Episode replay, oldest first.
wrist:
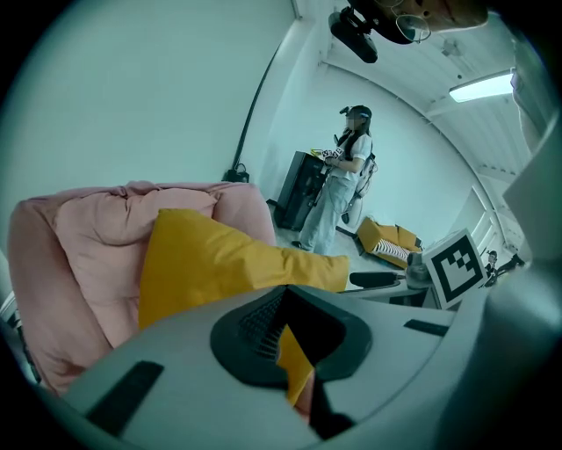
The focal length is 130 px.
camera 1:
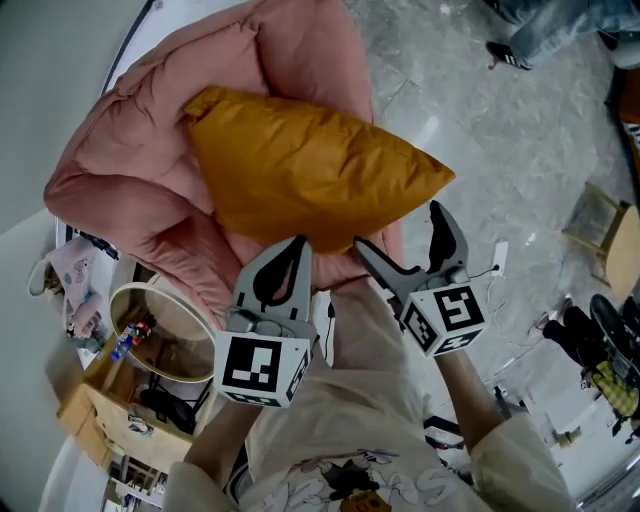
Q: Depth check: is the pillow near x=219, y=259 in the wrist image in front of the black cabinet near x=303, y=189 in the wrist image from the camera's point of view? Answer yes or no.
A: Yes
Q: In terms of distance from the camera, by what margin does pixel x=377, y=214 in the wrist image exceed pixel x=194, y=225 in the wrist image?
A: Approx. 189 cm
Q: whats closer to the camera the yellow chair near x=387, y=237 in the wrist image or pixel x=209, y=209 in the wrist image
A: Pixel x=209, y=209 in the wrist image
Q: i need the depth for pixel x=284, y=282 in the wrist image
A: Approx. 19 cm
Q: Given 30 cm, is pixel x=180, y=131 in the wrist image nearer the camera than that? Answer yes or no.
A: No
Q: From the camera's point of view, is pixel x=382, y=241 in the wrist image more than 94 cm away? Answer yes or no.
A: Yes
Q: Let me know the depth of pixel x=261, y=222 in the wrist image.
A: Approx. 32 cm
